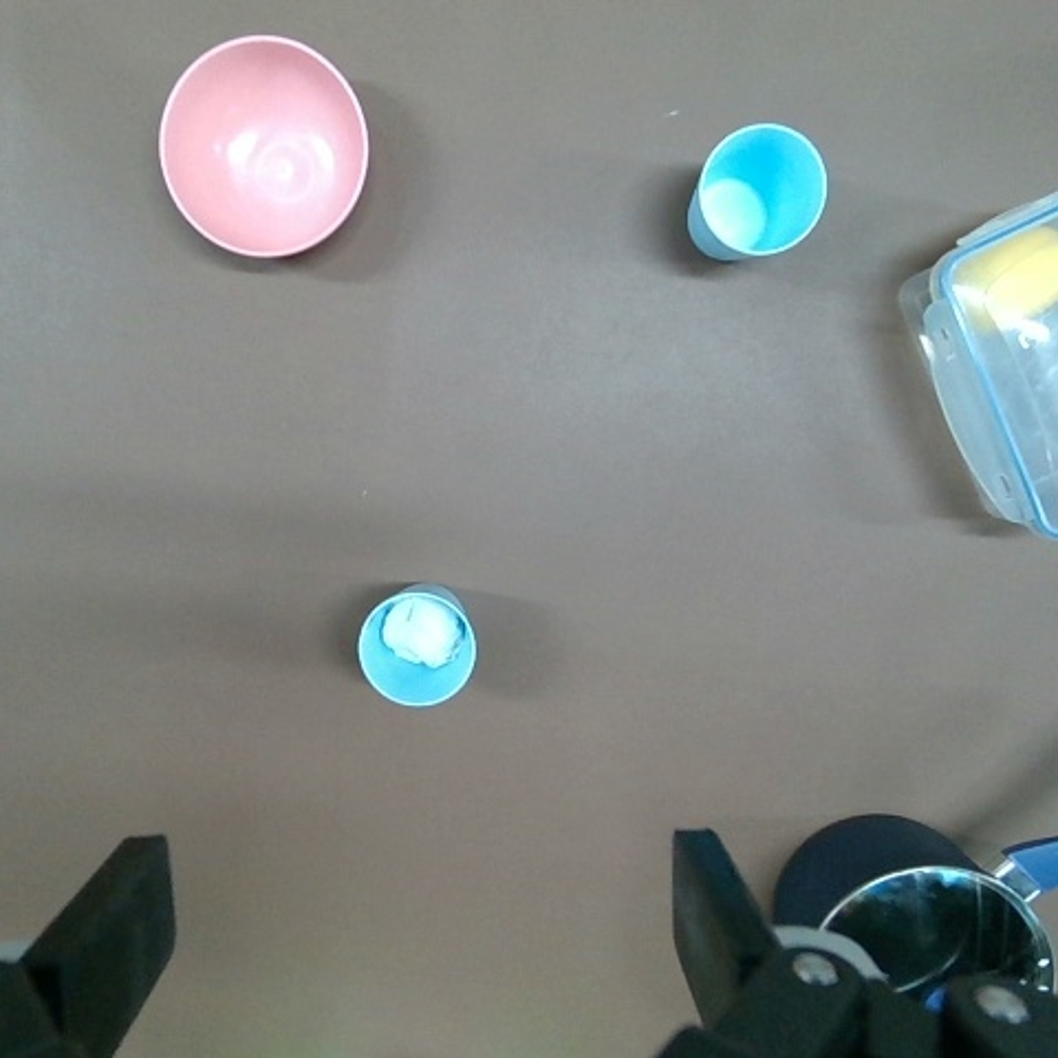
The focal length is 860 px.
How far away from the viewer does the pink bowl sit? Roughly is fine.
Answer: The pink bowl sits about 23 inches away.
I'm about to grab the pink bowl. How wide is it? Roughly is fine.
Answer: I'd say 5 inches.
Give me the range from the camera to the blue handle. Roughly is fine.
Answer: About 22 inches.
